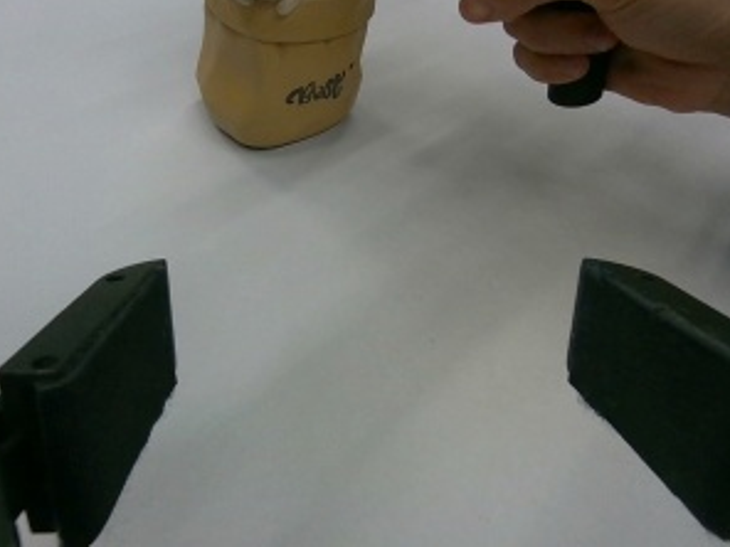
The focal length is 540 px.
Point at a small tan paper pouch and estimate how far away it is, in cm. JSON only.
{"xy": [287, 60], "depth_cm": 23.1}
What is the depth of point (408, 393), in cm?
20.0
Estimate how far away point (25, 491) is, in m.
0.066
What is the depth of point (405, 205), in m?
0.259
